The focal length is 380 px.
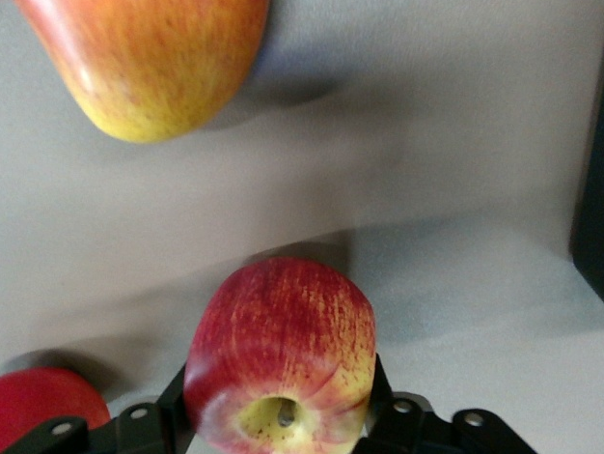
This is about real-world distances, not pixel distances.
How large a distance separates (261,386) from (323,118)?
90 millimetres

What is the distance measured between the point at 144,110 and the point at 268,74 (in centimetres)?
5.0

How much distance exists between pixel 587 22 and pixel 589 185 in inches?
2.28

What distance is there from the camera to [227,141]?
0.136 metres

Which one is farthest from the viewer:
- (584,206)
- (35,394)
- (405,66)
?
(35,394)

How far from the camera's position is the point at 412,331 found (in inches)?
7.10

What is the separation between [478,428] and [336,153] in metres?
0.097

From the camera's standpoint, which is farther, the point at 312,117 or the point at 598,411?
the point at 598,411

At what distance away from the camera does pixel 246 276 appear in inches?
5.31

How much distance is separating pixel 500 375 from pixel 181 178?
0.613ft

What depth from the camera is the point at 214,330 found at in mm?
117

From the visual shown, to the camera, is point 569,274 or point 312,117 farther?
point 569,274

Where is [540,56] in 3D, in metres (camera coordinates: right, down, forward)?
(0.078, -0.056, 0.120)

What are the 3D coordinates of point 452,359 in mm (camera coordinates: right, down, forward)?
(77, 68, 189)

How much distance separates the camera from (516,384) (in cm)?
19.8

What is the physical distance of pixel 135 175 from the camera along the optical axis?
5.64 inches

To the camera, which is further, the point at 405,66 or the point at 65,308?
the point at 65,308

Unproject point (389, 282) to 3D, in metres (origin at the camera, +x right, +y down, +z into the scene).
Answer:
(0.039, 0.025, 0.166)

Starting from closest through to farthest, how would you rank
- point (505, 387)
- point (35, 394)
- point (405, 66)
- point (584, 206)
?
point (405, 66) → point (584, 206) → point (35, 394) → point (505, 387)

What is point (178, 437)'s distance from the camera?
12.5 centimetres

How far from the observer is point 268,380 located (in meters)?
0.108

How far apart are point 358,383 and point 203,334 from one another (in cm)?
5.1

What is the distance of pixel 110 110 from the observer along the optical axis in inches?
3.52
